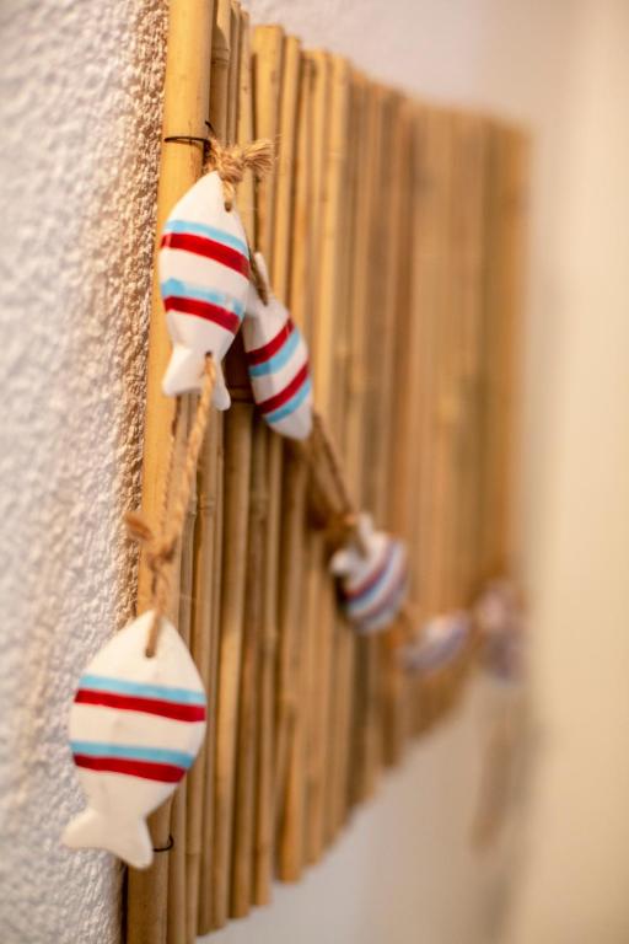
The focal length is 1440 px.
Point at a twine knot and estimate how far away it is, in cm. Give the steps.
Location: (238, 164)
Opposite edges: (219, 175), (272, 146)
Apparent size = √((272 - 219)² + (175 - 146)²) = 60 px
True size ≈ 1.8 cm
Distance from the camera = focal length · true size / apparent size = 1440 · 1.8 / 60 = 43.2 cm
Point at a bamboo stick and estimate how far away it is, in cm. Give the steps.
Location: (254, 572)
Opposite edges: (242, 916), (248, 19)
Apparent size = √((248 - 242)² + (916 - 19)²) = 897 px
True size ≈ 30.6 cm
Distance from the camera = focal length · true size / apparent size = 1440 · 30.6 / 897 = 49.1 cm
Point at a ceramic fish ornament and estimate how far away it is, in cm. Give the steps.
Location: (134, 738)
Opposite edges: (109, 851), (151, 612)
Apparent size = √((151 - 109)² + (851 - 612)²) = 243 px
True size ≈ 6.8 cm
Distance from the camera = focal length · true size / apparent size = 1440 · 6.8 / 243 = 40.3 cm
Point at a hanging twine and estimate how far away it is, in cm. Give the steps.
Location: (177, 516)
Opposite edges: (145, 654), (211, 357)
Apparent size = √((211 - 145)² + (654 - 357)²) = 304 px
True size ≈ 8.7 cm
Distance from the camera = focal length · true size / apparent size = 1440 · 8.7 / 304 = 41.2 cm
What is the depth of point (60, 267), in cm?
41.5
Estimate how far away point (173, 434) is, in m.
0.433
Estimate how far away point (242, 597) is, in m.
0.481
